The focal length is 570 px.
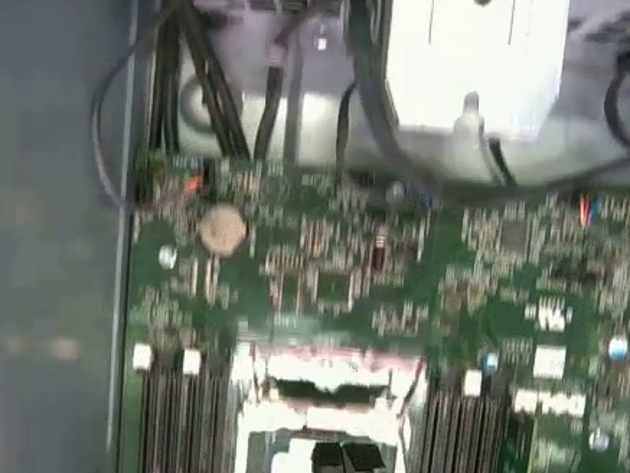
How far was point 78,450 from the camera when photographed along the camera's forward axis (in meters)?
0.216

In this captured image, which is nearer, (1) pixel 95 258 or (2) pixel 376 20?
(2) pixel 376 20

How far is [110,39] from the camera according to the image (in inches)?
8.37

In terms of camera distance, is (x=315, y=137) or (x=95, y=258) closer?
(x=95, y=258)

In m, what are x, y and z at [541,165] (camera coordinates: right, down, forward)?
(0.101, -0.032, 0.256)

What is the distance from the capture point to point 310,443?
0.808 ft

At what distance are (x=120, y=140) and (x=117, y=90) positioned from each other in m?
0.020

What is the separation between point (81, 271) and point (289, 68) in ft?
0.408

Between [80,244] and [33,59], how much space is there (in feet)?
0.222

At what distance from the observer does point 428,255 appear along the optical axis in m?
0.247

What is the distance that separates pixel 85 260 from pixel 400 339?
5.25 inches

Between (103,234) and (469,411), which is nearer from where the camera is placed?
(103,234)

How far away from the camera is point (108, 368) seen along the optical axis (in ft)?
0.797

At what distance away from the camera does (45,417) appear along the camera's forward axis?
0.611ft

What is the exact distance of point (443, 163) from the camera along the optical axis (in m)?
0.255

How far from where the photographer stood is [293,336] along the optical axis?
25.0 cm

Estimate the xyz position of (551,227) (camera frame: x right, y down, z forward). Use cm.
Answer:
(10.1, -0.4, 24.5)

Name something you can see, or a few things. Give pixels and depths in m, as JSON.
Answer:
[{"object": "coin battery", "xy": [224, 230], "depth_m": 0.241}]
